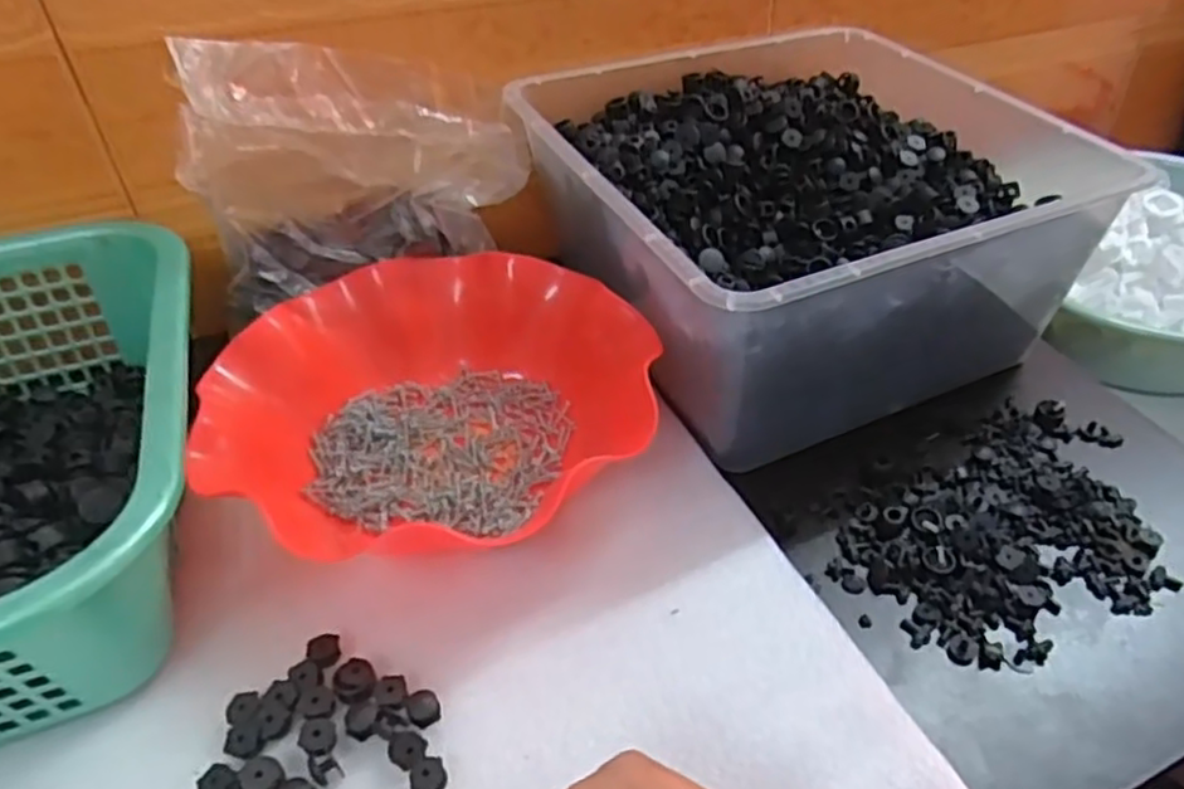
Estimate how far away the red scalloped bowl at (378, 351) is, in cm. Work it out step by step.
Edges: (186, 446), (659, 404)
Physical size ~ 26.0 cm
Apparent size = sqrt((659 - 186)**2 + (446 - 404)**2) = 475 px
Focal length ~ 830 px
Distance from the camera = focal length * physical size / apparent size = 830 * 26.0 / 475 = 45.4 cm
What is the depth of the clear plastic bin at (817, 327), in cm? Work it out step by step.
Edges: (663, 348), (1156, 170)
Physical size ~ 34.8 cm
Apparent size = sqrt((1156 - 663)**2 + (348 - 170)**2) = 524 px
Distance from the camera = focal length * physical size / apparent size = 830 * 34.8 / 524 = 55.1 cm
